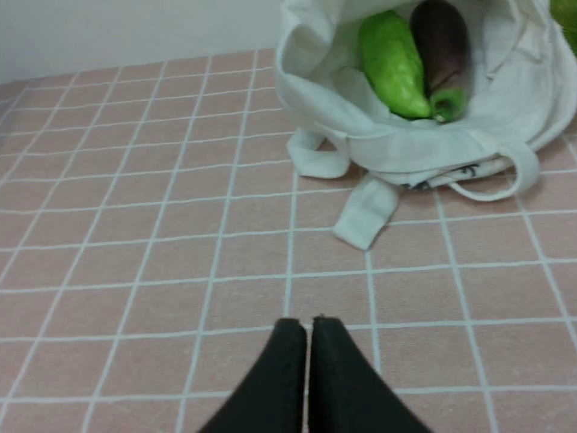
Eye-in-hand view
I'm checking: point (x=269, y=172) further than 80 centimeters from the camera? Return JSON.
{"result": false}
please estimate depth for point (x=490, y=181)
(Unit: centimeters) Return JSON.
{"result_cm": 35.0}
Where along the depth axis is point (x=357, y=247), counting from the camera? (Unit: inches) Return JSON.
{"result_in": 12.8}
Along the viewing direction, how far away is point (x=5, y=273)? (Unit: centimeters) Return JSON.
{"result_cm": 35.2}
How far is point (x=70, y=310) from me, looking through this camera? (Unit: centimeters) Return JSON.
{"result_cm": 32.0}
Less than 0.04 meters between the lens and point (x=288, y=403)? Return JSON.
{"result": false}
